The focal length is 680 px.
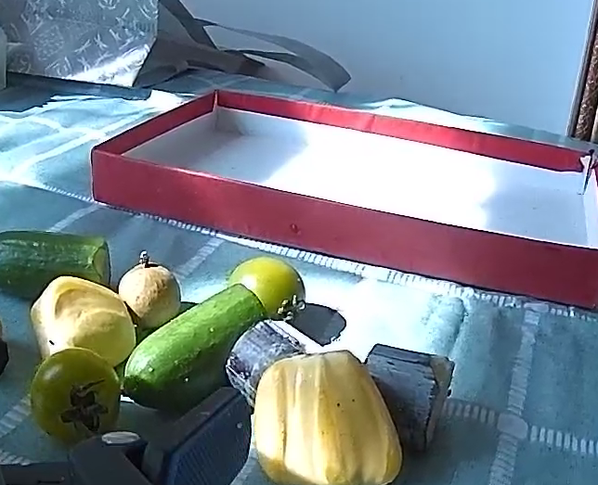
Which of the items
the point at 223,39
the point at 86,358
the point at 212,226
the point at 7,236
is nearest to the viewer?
the point at 86,358

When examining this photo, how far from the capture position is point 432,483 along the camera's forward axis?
0.233m

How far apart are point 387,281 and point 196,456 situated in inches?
10.53

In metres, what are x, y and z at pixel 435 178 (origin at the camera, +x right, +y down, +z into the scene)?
(0.098, -0.047, 0.498)

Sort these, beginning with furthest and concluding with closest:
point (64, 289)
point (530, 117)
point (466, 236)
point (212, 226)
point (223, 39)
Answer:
point (530, 117) → point (223, 39) → point (212, 226) → point (466, 236) → point (64, 289)

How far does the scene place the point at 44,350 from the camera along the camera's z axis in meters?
0.272

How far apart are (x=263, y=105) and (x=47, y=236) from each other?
0.927ft

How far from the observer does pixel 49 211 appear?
41.3 cm

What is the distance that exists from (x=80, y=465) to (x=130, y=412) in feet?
0.574

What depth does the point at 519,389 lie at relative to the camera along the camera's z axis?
288 millimetres

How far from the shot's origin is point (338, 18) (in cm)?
87.3

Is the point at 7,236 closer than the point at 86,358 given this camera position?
No

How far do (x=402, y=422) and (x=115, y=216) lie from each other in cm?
24.3

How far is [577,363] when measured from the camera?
1.003 ft

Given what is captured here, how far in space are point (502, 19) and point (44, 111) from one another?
54.3cm

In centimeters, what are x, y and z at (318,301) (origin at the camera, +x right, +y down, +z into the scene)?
(1.0, 2.9, 34.3)

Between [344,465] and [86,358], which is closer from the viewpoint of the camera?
[344,465]

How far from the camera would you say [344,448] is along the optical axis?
21.4 centimetres

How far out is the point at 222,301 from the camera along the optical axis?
0.276 meters

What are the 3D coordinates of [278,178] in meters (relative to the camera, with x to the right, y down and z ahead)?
(-0.015, -0.044, 0.479)

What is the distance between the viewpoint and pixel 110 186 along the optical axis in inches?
16.47

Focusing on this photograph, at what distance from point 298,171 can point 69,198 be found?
0.164 metres

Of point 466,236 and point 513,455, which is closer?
point 513,455
